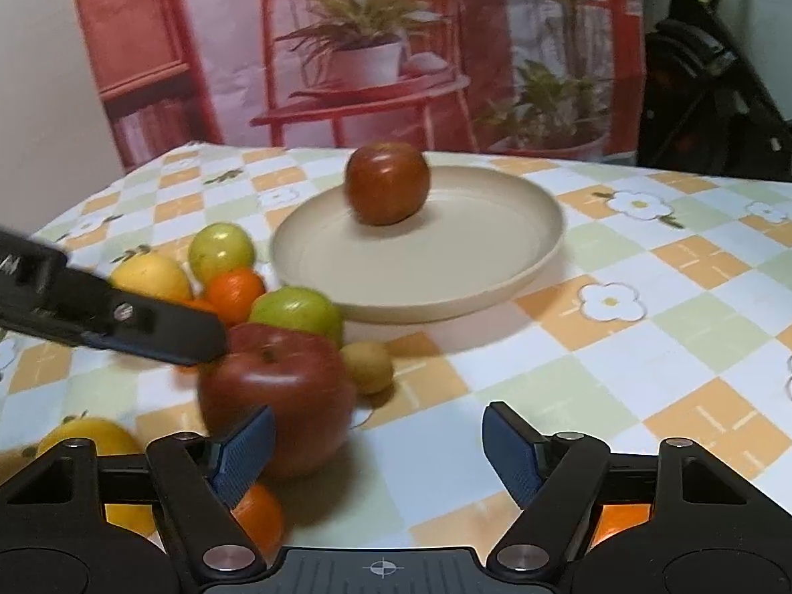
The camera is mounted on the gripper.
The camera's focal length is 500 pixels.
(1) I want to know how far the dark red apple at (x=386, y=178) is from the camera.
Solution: 34.2 centimeters.
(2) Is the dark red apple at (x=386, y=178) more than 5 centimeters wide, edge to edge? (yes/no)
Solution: Yes.
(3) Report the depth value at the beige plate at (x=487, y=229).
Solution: 33.8 centimeters.
